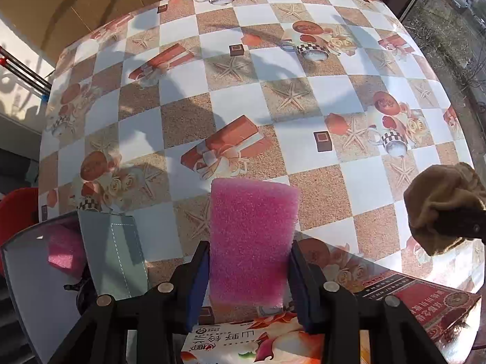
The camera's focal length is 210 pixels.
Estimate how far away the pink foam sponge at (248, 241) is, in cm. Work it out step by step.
Actual size ~ 4.1 cm
Edge pixels: (210, 240), (291, 243)
Size in the image = sqrt((291 - 210)**2 + (243 - 240)**2) = 81 px
Distance = focal length * actual size / size in the image = 210 * 4.1 / 81 = 10.6 cm
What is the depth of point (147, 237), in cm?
22.5
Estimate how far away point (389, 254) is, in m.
0.220
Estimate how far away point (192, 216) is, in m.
0.227
